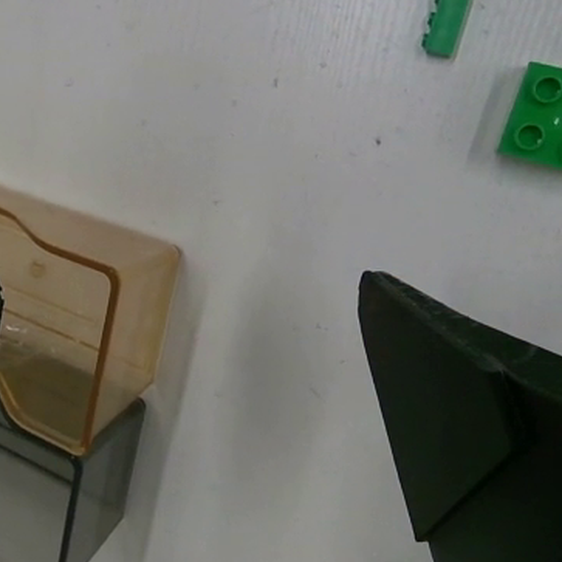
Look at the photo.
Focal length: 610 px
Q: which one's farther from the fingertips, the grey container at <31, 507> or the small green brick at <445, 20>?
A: the grey container
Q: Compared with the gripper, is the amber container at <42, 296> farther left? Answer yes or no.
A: yes
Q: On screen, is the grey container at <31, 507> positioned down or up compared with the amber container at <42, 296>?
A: down
